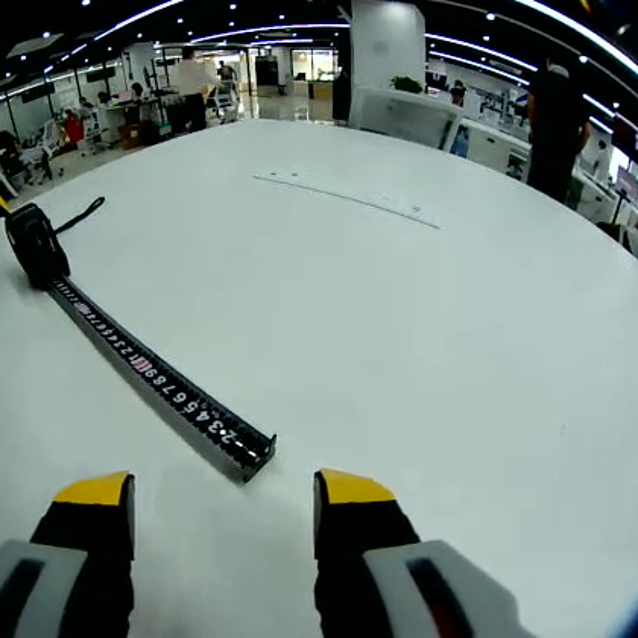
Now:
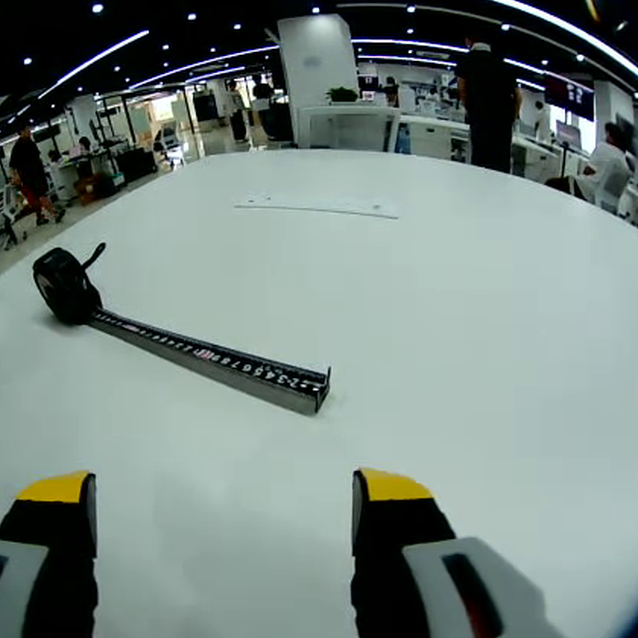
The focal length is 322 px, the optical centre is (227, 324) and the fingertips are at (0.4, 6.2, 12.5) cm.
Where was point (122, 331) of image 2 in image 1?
[74, 311]
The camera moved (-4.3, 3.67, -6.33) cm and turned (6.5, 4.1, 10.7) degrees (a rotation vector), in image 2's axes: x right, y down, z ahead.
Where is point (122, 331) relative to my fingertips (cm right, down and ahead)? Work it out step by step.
Same point in image 1: (74, 311)
Lens distortion: too large to triangulate
Depth by eye ~ 30.6 cm
Right of the camera ~ -10.4 cm
Down from the camera ~ 0.8 cm
Offset = (right, down, depth) - fingertips = (-10.4, 0.8, 30.6) - (0.4, 6.2, 12.5) = (-10.8, -5.4, 18.1) cm
Between the fingers? no
